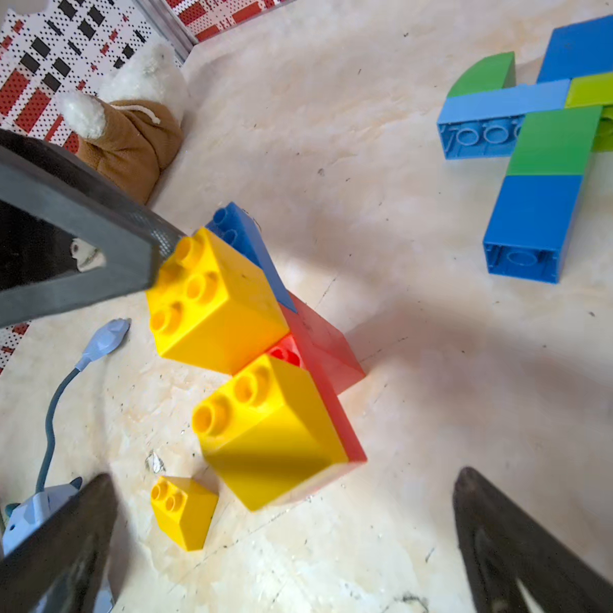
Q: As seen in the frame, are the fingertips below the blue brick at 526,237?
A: Yes
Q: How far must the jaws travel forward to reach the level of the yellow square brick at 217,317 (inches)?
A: 1.1 inches
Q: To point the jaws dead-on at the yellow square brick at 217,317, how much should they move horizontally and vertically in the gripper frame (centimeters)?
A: Left: 1.9 centimeters and up: 3.7 centimeters
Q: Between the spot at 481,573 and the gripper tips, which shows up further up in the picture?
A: The gripper tips
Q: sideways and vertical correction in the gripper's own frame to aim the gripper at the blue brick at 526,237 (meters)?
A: Right: 0.115 meters and up: 0.041 meters
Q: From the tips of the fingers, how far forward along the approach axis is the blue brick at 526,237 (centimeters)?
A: 9.3 centimeters
